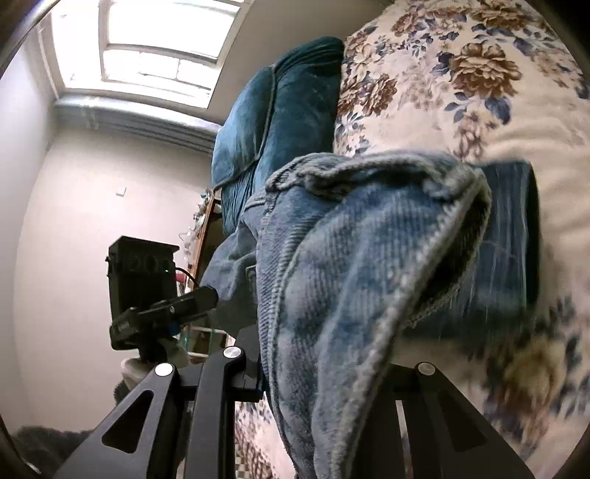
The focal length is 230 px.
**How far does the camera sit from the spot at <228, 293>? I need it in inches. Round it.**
6 in

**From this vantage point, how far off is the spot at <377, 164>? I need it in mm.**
64 mm

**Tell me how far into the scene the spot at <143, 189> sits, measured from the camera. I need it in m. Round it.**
1.91 m

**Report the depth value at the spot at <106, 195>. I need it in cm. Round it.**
168 cm

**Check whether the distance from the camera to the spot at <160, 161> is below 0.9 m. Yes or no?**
no

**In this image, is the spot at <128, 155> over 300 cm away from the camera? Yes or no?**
no

